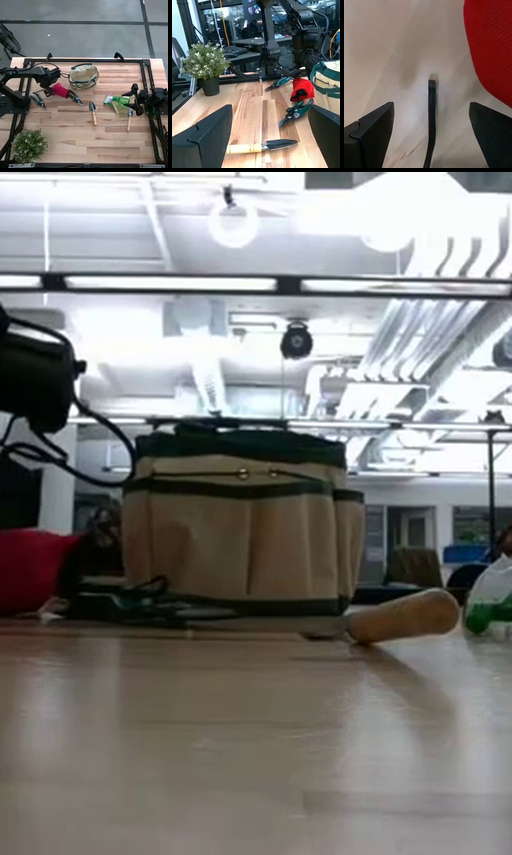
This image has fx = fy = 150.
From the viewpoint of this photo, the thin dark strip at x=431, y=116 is 12.8 cm away.
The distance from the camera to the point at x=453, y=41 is 10.3 cm.
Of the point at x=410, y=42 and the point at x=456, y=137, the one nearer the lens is the point at x=410, y=42.
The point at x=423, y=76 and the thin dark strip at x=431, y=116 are 3.6 cm apart.
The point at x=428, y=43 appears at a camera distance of 10.6 cm.
